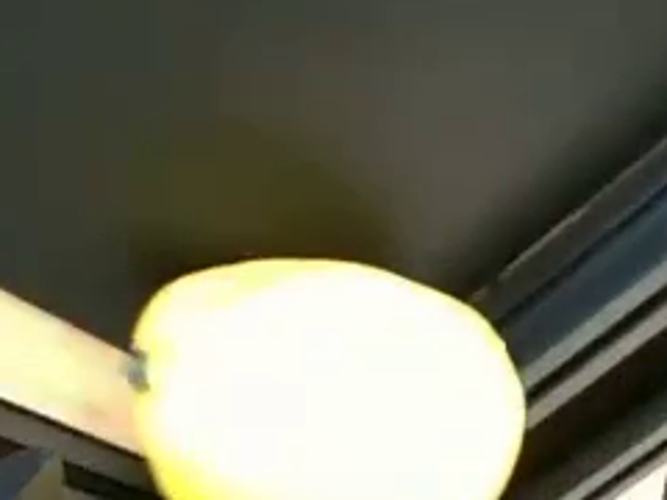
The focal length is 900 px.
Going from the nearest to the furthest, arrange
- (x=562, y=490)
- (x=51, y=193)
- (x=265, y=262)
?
(x=51, y=193)
(x=265, y=262)
(x=562, y=490)

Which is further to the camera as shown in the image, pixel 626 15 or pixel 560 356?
pixel 560 356

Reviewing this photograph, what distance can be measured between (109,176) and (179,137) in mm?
12

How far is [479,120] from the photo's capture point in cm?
16.0

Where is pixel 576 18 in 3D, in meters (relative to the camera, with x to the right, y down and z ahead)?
(0.040, -0.037, 0.154)

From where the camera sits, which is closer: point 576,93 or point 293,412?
point 293,412

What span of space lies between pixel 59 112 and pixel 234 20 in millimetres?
28

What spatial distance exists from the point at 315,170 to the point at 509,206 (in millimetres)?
43

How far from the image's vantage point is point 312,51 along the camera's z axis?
14.0 cm

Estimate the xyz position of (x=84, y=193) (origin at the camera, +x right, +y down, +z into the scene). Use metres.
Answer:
(-0.039, -0.009, 0.141)

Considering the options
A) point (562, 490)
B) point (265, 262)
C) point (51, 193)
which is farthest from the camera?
point (562, 490)

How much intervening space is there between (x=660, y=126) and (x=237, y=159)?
8.3cm

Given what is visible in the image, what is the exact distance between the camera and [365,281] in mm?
146

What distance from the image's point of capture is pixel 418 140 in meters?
0.158

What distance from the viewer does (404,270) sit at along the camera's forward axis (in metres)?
0.177

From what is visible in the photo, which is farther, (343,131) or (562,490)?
(562,490)

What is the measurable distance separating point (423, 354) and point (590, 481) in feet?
0.312

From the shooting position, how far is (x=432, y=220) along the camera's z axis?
0.171 meters

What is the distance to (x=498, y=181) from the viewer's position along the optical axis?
0.171 metres

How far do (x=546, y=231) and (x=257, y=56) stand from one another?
2.98 inches

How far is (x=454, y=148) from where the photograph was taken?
162mm

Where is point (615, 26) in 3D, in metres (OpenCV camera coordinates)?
(0.047, -0.037, 0.158)

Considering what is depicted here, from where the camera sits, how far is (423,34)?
145 millimetres
